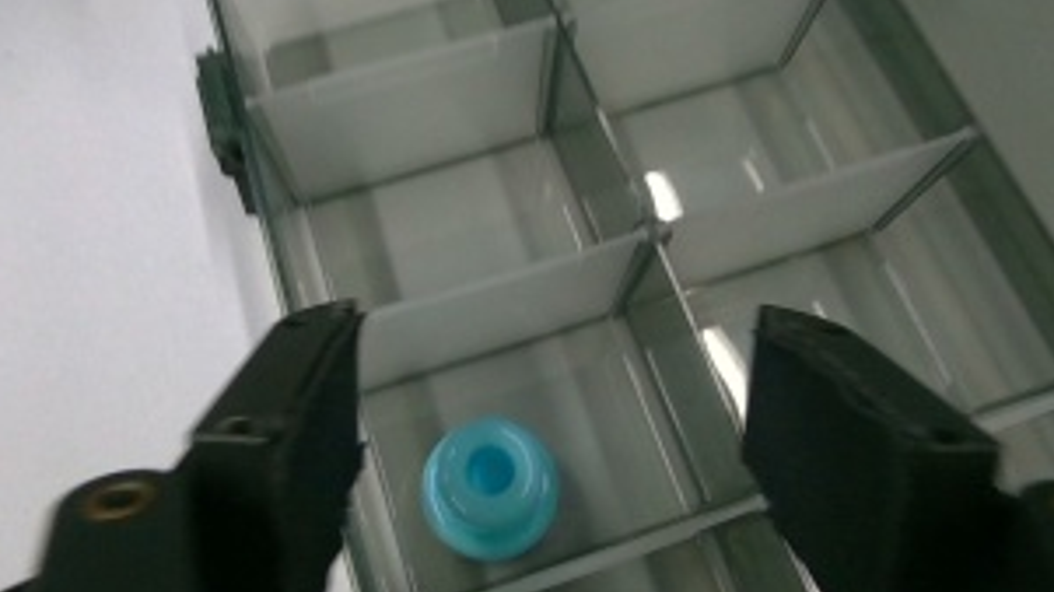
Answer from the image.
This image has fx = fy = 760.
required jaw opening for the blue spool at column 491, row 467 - 2.2 cm
